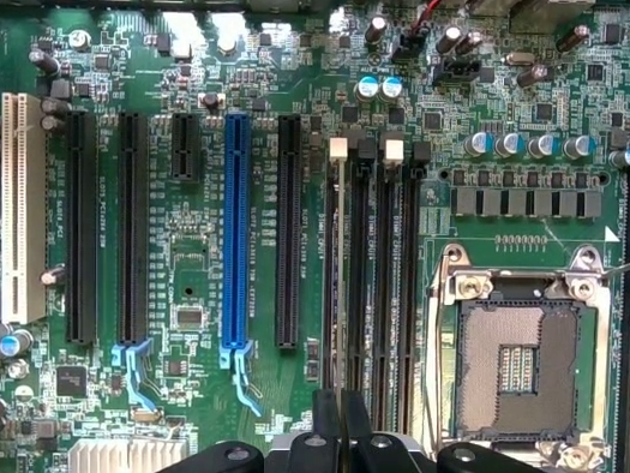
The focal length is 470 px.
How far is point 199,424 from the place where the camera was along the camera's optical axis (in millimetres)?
194

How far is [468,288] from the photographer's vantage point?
0.19m

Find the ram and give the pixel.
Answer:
(340, 271)

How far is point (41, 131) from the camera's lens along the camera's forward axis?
0.583 feet

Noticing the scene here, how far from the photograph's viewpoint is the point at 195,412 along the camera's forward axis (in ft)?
0.63

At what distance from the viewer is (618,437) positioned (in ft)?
0.66

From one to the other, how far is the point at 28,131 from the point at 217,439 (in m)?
0.14

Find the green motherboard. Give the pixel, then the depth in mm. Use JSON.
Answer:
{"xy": [196, 117], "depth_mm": 183}

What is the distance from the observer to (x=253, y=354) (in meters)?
0.19

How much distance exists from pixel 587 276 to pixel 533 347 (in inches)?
1.43

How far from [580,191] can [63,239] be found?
211 millimetres

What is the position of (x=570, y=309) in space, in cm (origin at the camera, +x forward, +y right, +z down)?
(19.6, 10.5, 3.0)

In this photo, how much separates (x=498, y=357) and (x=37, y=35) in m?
0.23

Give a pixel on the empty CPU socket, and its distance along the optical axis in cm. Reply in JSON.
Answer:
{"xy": [519, 367], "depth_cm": 19.8}

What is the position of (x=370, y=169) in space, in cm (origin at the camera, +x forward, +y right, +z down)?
(17.8, 2.1, -2.5)

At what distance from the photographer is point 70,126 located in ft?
0.58

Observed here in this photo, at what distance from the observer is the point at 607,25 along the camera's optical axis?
19.3cm
